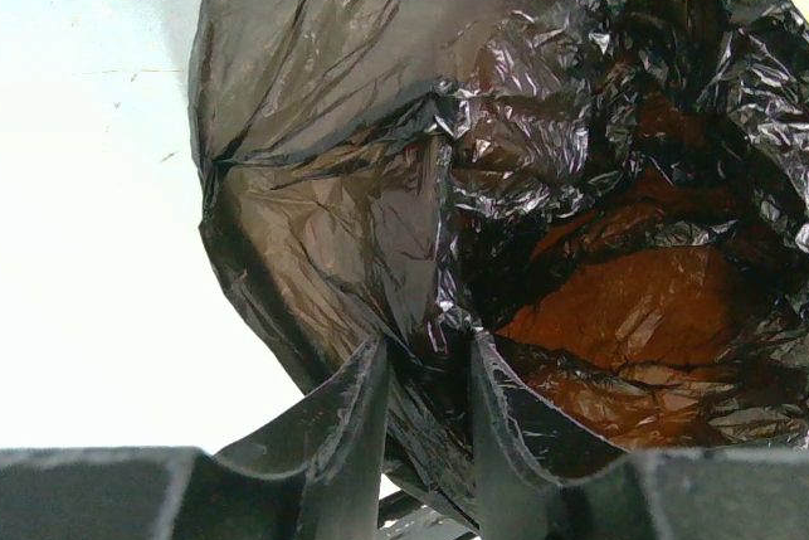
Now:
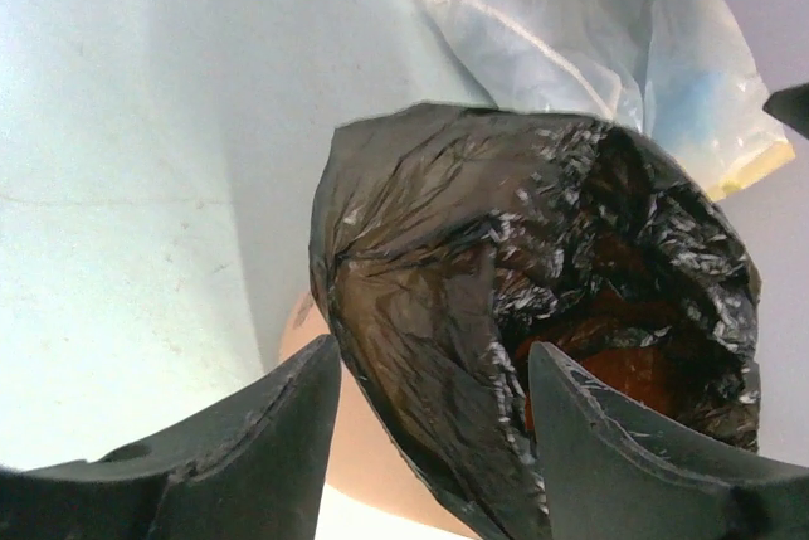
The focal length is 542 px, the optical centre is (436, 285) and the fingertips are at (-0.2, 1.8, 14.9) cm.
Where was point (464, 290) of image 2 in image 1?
[399, 217]
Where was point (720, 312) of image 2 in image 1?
out of view
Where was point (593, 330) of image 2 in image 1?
[629, 224]
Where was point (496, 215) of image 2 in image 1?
[448, 91]
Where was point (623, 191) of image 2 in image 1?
[680, 29]
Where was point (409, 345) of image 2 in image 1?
[336, 291]
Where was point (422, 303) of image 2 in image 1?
[348, 231]
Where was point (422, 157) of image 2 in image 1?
out of view
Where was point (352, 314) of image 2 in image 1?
[259, 241]
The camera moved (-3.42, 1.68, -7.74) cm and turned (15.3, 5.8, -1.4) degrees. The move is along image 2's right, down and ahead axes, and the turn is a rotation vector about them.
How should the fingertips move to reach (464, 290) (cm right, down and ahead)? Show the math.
In image 1: (399, 217)
Lens distortion: small
Without the rotation = (399, 217) rotated by (-15.3, -5.8, 1.4) degrees = (343, 361)
Disparity in x = 343 − 464 = -121 px
Pixels from centre = 343 − 436 = -93 px
Depth = (focal length × move right − pixels from centre × move ahead) / disparity = (542 × (-3.42) − (-93) × (-7.74)) / (-121) = (-1853.64 − 719.82) / (-121) = -2573.46 / (-121) = 21.3 cm
Right of the camera = (x − centre x) × depth / focal length = (464 − 436) × 21.3 / 542 = 1.1 cm
Down from the camera = (y − centre y) × depth / focal length = (290 − 285) × 21.3 / 542 = 0.2 cm
Offset = (right, down, depth) − fingertips = (1.1, 0.2, 21.3) − (-0.2, 1.8, 14.9) = (1.3, -1.6, 6.4) cm
Between the fingers? no
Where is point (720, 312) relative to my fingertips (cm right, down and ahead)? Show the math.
In image 1: out of view, so can't triangulate
Depth by eye ≈ 31.3 cm
Right of the camera = (x − centre x) × depth / focal length = (720 − 436) × 31.3 / 542 = 16.4 cm
Down from the camera = (y − centre y) × depth / focal length = (312 − 285) × 31.3 / 542 = 1.6 cm
Offset = (right, down, depth) − fingertips = (16.4, 1.6, 31.3) − (-0.2, 1.8, 14.9) = (16.6, -0.2, 16.4) cm
Between the fingers? no
